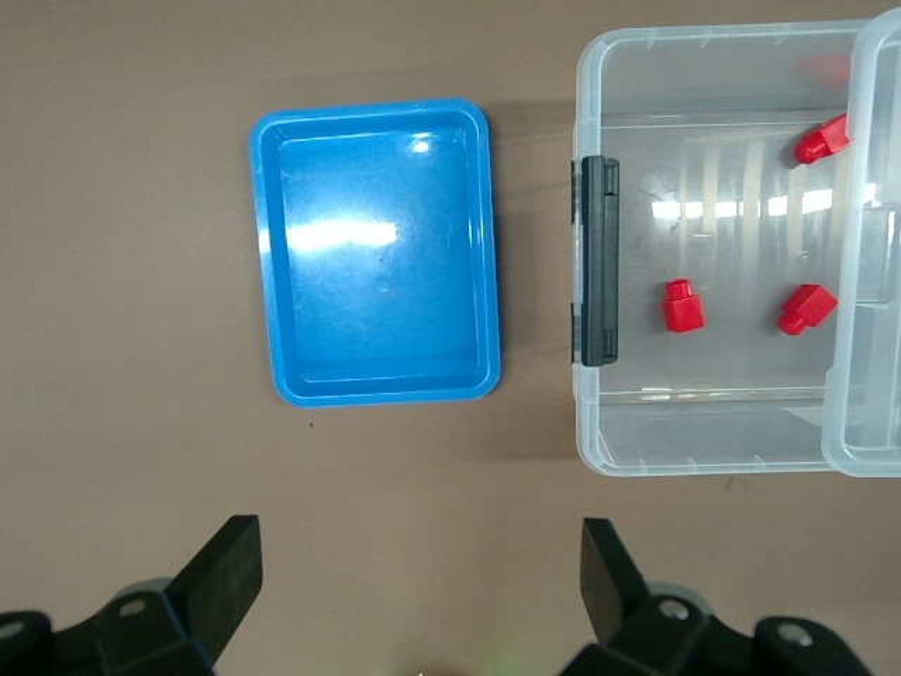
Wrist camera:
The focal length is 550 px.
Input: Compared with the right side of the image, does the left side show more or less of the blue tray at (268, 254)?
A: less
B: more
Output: B: more
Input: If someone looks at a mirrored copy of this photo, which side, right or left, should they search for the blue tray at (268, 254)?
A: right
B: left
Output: A: right
